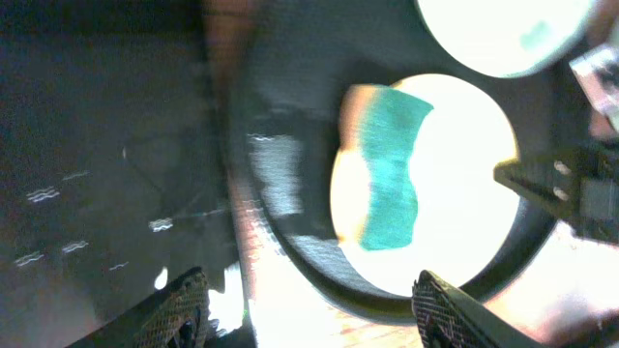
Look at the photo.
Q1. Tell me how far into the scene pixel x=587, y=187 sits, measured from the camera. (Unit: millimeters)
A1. about 218 mm

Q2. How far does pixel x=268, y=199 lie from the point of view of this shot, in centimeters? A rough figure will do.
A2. about 24 cm

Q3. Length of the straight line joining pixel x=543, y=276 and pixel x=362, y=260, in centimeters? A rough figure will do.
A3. about 25 cm

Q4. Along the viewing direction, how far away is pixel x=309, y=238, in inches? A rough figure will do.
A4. about 10 in

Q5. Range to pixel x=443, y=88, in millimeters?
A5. about 275 mm

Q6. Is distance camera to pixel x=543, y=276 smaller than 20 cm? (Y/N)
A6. N

